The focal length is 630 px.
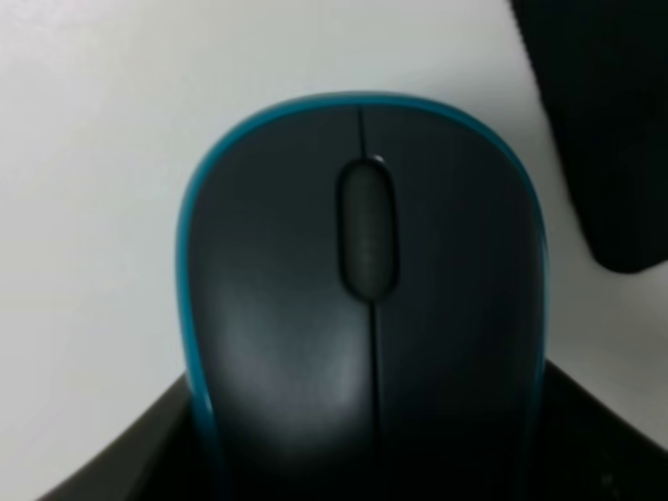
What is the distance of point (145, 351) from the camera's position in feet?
0.778

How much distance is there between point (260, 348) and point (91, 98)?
0.147m

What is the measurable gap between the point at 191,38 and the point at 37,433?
159mm

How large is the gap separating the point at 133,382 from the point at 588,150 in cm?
18.6

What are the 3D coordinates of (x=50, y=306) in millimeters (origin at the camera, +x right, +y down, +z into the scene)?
(-101, 21, 228)

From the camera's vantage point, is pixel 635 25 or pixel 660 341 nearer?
pixel 635 25

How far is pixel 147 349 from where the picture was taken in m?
0.237

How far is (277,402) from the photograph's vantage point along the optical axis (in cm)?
9.0

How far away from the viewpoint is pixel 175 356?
0.239 metres

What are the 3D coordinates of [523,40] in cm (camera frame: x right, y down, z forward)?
(6.3, -6.8, 21.0)

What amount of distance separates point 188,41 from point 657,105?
15.9cm

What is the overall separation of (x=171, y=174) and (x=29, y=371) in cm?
9.2

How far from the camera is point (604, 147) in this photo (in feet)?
0.737

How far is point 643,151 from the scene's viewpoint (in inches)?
8.90

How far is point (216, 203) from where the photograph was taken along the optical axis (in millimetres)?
98

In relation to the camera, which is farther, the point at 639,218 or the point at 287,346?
the point at 639,218

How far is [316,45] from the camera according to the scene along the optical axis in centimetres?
20.6

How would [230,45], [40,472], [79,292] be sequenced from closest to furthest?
[230,45], [79,292], [40,472]

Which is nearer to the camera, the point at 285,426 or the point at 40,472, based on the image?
the point at 285,426

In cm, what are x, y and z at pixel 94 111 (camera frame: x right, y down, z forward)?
(-7.7, -4.4, 20.7)

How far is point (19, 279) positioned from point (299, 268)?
0.168 meters

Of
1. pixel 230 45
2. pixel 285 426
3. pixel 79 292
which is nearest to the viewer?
pixel 285 426

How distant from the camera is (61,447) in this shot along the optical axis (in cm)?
24.8
